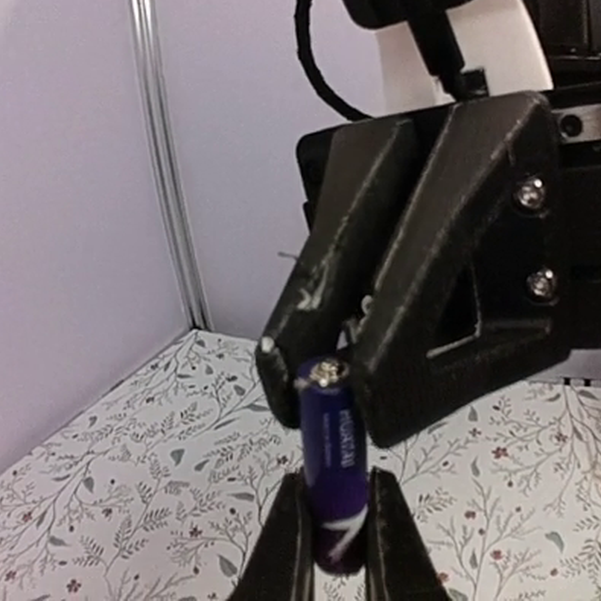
Move the end effector until it points at the dark blue battery — how far in each direction, sideways and vertical? In cm, please. -> Left by 0.1 cm; up by 3.2 cm.
